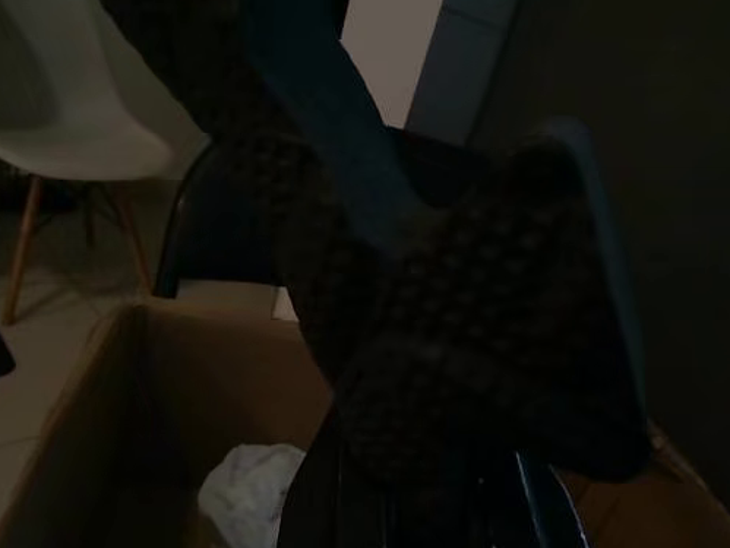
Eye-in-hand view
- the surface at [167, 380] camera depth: 477mm.
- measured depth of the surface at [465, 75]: 788mm.
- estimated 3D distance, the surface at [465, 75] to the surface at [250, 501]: 606mm.
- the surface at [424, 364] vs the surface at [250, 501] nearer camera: The surface at [424, 364].
